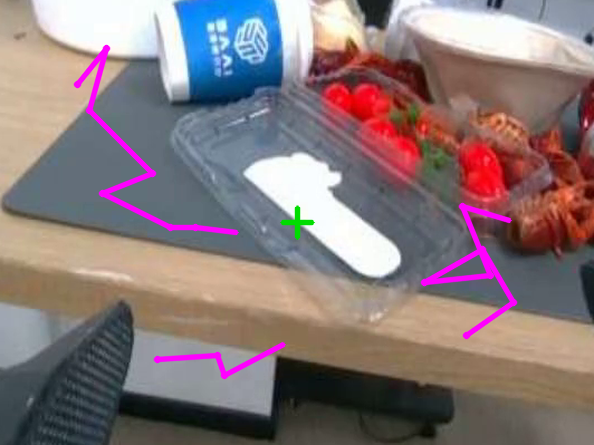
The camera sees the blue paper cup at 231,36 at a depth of 17 inches.
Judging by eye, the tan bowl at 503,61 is 17 inches from the camera.
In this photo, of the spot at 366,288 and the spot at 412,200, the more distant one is the spot at 412,200.
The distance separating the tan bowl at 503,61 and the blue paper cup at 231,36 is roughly 9 inches.
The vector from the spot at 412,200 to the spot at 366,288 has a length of 3 inches.
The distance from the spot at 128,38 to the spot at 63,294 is 11 inches.
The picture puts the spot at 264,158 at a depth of 15 inches.
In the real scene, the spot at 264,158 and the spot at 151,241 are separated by 4 inches, point to point.
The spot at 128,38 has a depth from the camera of 20 inches.
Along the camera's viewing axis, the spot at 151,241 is 12 inches out.
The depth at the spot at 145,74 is 19 inches.
